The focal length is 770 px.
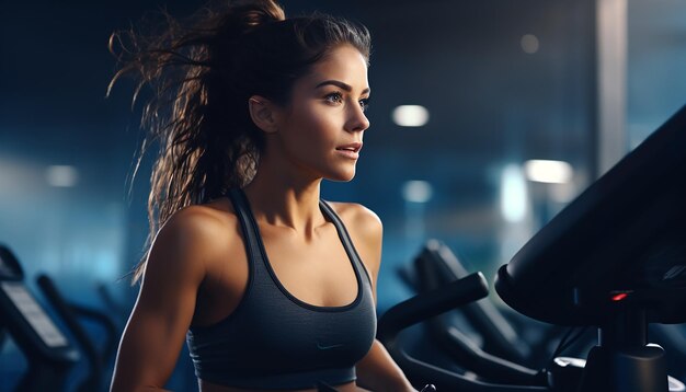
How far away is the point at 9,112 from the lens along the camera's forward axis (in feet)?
16.2

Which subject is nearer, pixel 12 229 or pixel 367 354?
pixel 367 354

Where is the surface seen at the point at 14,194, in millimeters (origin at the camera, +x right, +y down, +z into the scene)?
(-2134, -11, 4980)

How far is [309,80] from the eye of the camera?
1180mm

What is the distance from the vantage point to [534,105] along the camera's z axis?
16.6ft

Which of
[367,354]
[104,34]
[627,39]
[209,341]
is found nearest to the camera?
[209,341]

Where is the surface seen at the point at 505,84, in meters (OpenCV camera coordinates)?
(1.10, -0.75, 5.19)

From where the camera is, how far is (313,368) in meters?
1.10

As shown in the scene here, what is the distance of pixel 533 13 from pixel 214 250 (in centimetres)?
442

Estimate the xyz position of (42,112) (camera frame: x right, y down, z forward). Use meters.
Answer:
(-1.98, -0.55, 5.04)

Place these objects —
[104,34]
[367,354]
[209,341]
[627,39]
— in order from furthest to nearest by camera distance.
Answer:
1. [104,34]
2. [627,39]
3. [367,354]
4. [209,341]

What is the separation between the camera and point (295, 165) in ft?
3.91

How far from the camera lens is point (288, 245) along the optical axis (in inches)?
45.7

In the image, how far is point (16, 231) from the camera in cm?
498

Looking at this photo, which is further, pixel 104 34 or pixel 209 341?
pixel 104 34

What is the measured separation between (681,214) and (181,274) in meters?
0.63

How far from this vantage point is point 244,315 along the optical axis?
1050mm

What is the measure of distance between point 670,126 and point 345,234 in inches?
27.9

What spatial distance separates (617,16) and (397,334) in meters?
3.57

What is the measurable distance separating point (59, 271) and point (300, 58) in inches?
176

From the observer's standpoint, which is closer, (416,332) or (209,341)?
(209,341)

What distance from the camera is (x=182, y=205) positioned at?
53.6 inches

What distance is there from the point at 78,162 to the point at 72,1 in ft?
3.50
